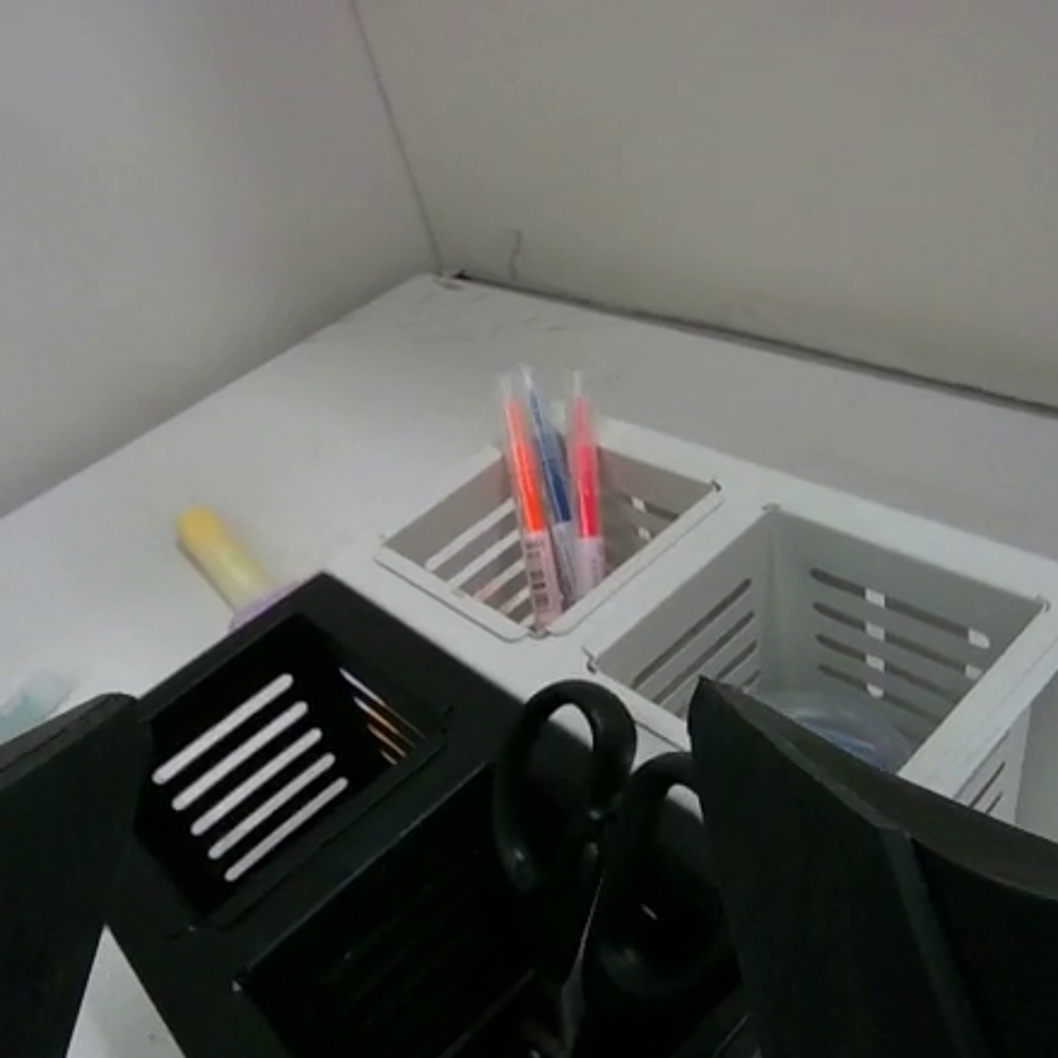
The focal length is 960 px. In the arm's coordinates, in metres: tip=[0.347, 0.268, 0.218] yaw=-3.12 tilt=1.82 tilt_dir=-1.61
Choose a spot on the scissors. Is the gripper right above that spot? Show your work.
Scissors: at (572, 854)
Where the gripper would land: (541, 1042)
Gap right in the image ≈ 0.015 m
Gap up in the image ≈ 0.013 m
Image right, in the arm's axes = (cos(yaw), sin(yaw)) = (cos(-3.12), sin(-3.12)) = (-1.000, -0.022)
Image up, in the arm's axes = (-sin(yaw), cos(yaw)) = (0.022, -1.000)
Move = gap right * image right + gap up * image up = 0.015 * (-1.000, -0.022) + 0.013 * (0.022, -1.000) = (-0.015, -0.013) m
Target = tip + move = (0.347, 0.268) + (-0.015, -0.013) = (0.332, 0.255) m
Distance to move = sqrt((-0.015)^2 + (-0.013)^2) = 0.01985 m
Lined up (within 0.02 m)? 0.01985 < 0.02, so yes
